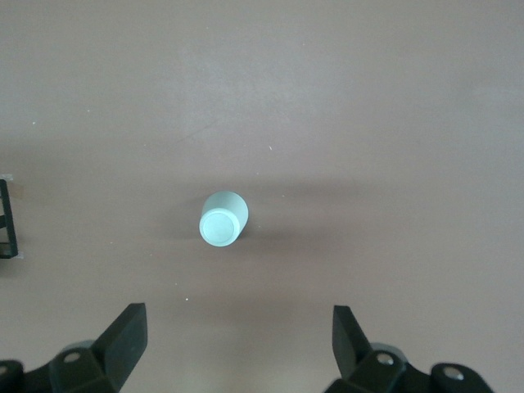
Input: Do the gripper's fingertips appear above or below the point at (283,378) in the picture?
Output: Above.
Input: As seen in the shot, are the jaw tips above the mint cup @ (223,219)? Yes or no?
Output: No.
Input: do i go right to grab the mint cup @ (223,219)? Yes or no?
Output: no
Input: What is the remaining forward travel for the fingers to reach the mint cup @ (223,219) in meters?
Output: 0.275 metres.
